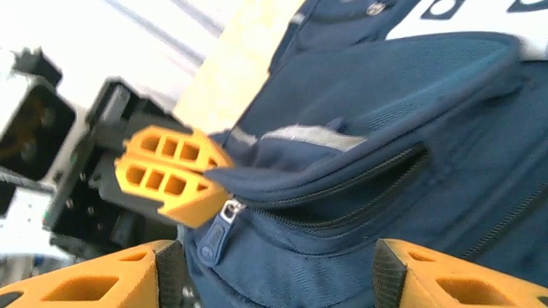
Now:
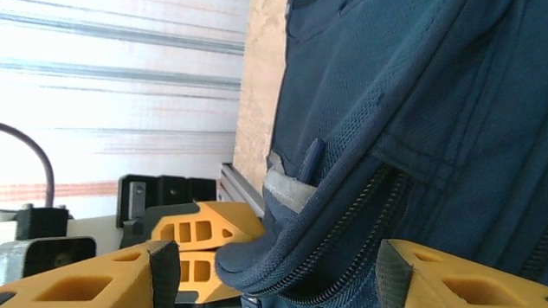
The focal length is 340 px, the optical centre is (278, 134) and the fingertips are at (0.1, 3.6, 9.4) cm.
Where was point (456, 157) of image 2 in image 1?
[457, 163]
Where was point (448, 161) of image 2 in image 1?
[450, 164]
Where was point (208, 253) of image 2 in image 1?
[187, 172]
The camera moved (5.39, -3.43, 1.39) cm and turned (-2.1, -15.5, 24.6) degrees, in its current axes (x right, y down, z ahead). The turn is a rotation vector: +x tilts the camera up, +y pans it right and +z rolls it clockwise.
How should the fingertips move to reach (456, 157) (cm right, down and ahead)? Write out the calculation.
Match in image 1: (457, 163)
Lens distortion: small
Without the rotation = (457, 163) rotated by (2.1, 15.5, -24.6) degrees = (587, 40)
Shift in x = 587 - 456 = 131 px
Pixels from centre = 587 - 278 = 309 px
Depth = (focal length * move right - pixels from centre * move ahead) / shift = (340 * 5.39 - 309 * 1.39) / 131 = (1832.6 - 429.51) / 131 = 1403.09 / 131 = 10.7 cm
Right of the camera = (x - centre x) * depth / focal length = (456 - 278) * 10.7 / 340 = 5.6 cm
Down from the camera = (y - centre y) * depth / focal length = (157 - 134) * 10.7 / 340 = 0.7 cm
From the fingertips = (right, down, depth) - fingertips = (5.6, 0.7, 10.7) - (0.1, 3.6, 9.4) = (5.5, -2.9, 1.3) cm
Between the fingers? no
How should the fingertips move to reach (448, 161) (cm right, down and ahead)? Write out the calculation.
Match in image 1: (450, 164)
Lens distortion: small
Without the rotation = (450, 164) rotated by (2.1, 15.5, -24.6) degrees = (578, 45)
Shift in x = 578 - 448 = 130 px
Pixels from centre = 578 - 278 = 300 px
Depth = (focal length * move right - pixels from centre * move ahead) / shift = (340 * 5.39 - 300 * 1.39) / 130 = (1832.6 - 417) / 130 = 1415.6 / 130 = 10.9 cm
Right of the camera = (x - centre x) * depth / focal length = (448 - 278) * 10.9 / 340 = 5.5 cm
Down from the camera = (y - centre y) * depth / focal length = (161 - 134) * 10.9 / 340 = 0.9 cm
From the fingertips = (right, down, depth) - fingertips = (5.5, 0.9, 10.9) - (0.1, 3.6, 9.4) = (5.4, -2.7, 1.5) cm
Between the fingers? no
